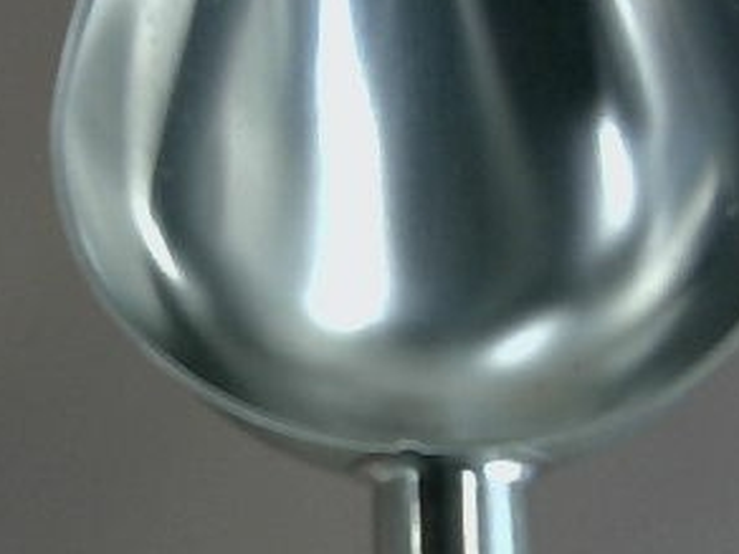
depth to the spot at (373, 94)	14.7 centimetres
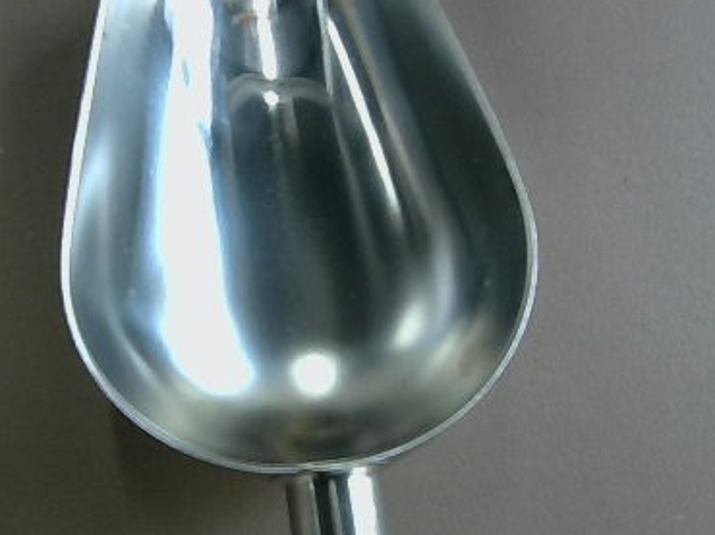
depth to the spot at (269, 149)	20.1 centimetres
